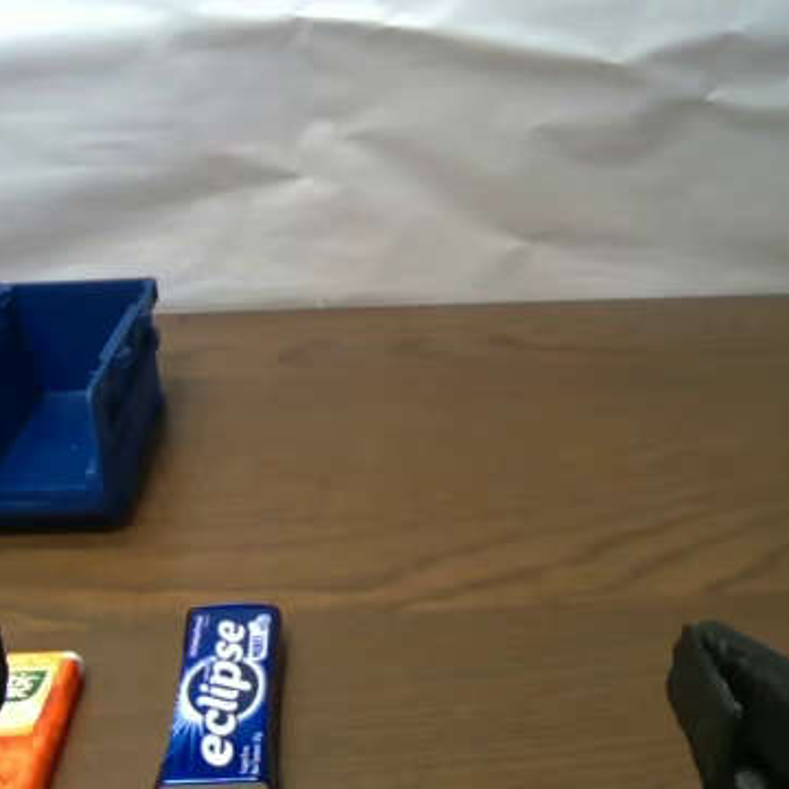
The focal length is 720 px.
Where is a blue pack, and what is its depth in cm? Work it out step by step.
Pixel: (220, 755)
Endpoints: (179, 692), (277, 698)
Size in pixels = sqrt((277 - 179)^2 + (698 - 692)^2) = 98 px
Actual size: about 3.6 cm
Distance = focal length * actual size / size in pixels = 720 * 3.6 / 98 = 26.4 cm
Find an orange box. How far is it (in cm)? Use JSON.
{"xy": [25, 746], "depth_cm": 25.4}
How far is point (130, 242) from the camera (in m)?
0.58
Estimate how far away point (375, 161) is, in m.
0.56
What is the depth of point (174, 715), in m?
0.26
